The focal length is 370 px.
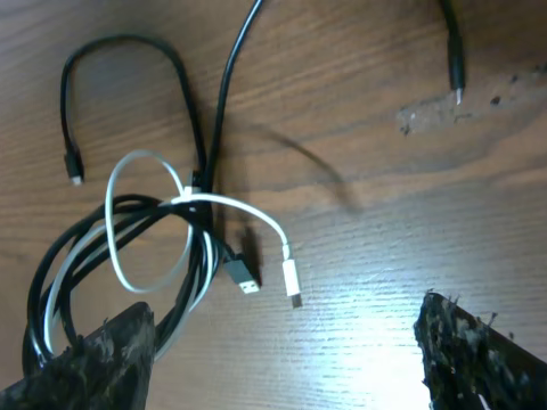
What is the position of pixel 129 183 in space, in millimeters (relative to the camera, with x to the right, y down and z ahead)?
(-115, -17, 295)

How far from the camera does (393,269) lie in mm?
217

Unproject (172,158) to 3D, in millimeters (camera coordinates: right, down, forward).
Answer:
(-74, -34, 273)

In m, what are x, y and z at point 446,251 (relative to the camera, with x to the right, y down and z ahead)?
(0.096, 0.025, 0.203)

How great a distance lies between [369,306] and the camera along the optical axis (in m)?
0.227

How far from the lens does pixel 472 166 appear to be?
0.626 feet

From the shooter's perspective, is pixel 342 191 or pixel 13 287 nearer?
pixel 342 191

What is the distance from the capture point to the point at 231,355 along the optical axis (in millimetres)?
279

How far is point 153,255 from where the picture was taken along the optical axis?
11.67 inches

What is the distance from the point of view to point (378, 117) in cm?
20.7

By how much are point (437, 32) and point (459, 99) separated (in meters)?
0.037

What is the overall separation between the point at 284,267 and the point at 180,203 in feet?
0.258

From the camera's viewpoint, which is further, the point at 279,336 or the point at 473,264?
the point at 279,336

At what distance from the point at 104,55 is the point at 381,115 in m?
0.217

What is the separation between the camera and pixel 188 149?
0.265m

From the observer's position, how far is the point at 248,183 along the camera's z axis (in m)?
0.249

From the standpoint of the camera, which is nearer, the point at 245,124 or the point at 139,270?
the point at 245,124

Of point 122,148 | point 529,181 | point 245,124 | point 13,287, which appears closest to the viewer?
point 529,181

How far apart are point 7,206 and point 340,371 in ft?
1.158

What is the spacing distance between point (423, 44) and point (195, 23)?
147 millimetres

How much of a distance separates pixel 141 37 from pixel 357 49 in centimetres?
15.7

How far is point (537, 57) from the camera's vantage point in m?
0.172

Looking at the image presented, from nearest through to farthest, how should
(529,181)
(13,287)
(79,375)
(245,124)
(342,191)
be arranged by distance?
(79,375) → (529,181) → (342,191) → (245,124) → (13,287)
